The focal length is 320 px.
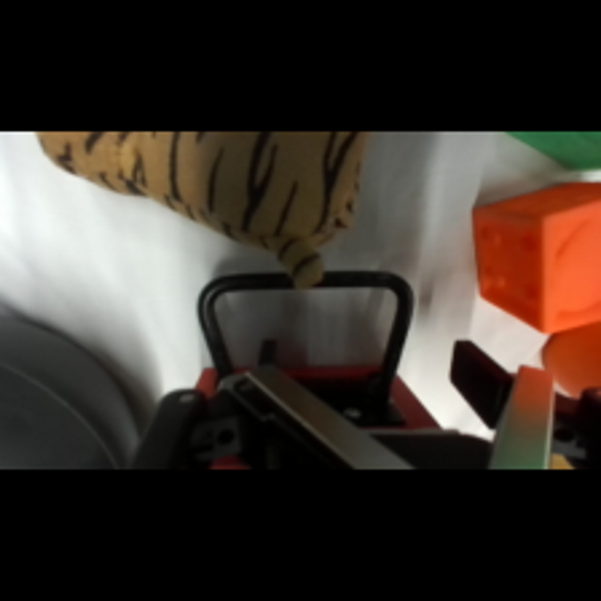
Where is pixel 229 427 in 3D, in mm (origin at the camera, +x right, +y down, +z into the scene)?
(-23, 39, 101)

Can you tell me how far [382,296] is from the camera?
19.2cm

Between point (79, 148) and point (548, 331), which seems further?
point (548, 331)

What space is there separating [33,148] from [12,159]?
0.041ft

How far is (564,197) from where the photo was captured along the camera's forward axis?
154 millimetres

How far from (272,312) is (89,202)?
112 millimetres

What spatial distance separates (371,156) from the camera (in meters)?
0.17

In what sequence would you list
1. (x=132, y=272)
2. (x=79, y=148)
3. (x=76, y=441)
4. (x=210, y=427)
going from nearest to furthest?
(x=210, y=427), (x=79, y=148), (x=132, y=272), (x=76, y=441)

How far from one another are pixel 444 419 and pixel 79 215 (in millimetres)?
257

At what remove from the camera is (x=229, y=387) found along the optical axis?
10.9cm

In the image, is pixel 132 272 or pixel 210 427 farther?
pixel 132 272

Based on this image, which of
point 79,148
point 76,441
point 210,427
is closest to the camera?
point 210,427

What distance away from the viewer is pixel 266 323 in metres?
0.19

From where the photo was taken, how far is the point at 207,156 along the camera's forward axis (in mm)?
118

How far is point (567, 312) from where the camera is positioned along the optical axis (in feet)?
0.49

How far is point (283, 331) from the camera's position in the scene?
0.20 m

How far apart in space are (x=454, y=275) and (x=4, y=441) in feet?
1.00

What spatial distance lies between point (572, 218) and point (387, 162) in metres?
0.09

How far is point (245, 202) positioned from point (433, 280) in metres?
0.13

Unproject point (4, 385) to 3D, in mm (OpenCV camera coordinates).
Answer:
(-182, 49, 198)

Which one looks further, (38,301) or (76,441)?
(76,441)

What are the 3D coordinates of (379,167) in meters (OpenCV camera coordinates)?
(0.041, -0.073, 0.173)

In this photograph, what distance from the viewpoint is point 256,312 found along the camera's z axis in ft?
0.62
